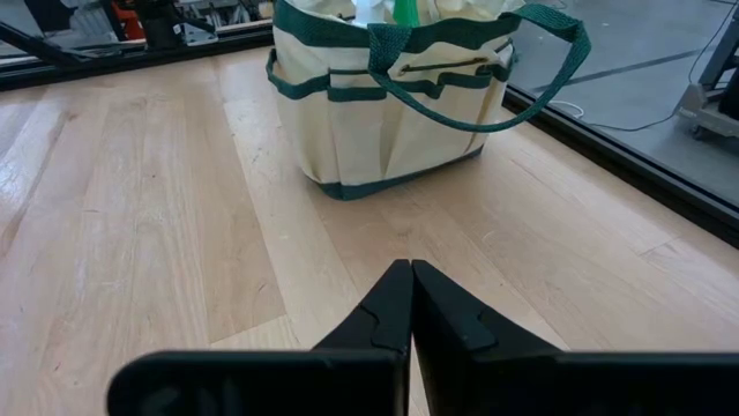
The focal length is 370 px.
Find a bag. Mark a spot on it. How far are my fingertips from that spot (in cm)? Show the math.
Where the fingertips would meet: pixel (406, 273), depth ≈ 10.9 cm
Bag: pixel (390, 88), depth ≈ 21.6 cm
Ahead = object depth - fingertip depth = 21.6 - 10.9 = 10.7 cm
Right of the fingertips ≈ 0.1 cm
Down from the fingertips ≈ -8.9 cm
Straight-line distance = sqrt(ahead^2 + right^2 + down^2) = sqrt(10.7^2 + 0.1^2 + (-8.9)^2) = 13.9 cm
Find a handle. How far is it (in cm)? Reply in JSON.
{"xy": [388, 36], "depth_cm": 21.0}
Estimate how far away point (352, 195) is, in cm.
31.3
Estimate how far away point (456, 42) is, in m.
0.231
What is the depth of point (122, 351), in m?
0.220
